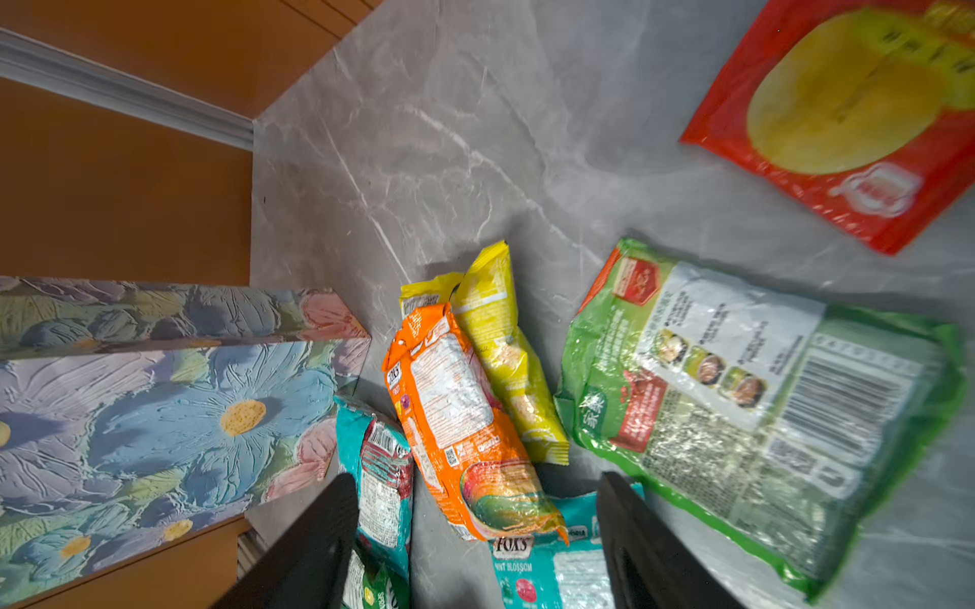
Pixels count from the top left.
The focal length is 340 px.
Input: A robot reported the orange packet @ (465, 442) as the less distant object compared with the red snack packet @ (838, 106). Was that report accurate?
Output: no
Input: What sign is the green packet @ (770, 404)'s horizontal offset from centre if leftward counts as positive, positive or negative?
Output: negative
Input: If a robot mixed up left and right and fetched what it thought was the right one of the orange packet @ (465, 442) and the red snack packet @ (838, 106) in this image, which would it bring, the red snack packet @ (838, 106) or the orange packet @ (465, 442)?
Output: the orange packet
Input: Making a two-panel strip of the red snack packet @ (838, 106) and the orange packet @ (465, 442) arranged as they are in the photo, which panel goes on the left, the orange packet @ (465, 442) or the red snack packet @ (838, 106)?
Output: the orange packet
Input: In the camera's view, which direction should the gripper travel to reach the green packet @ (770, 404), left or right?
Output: right
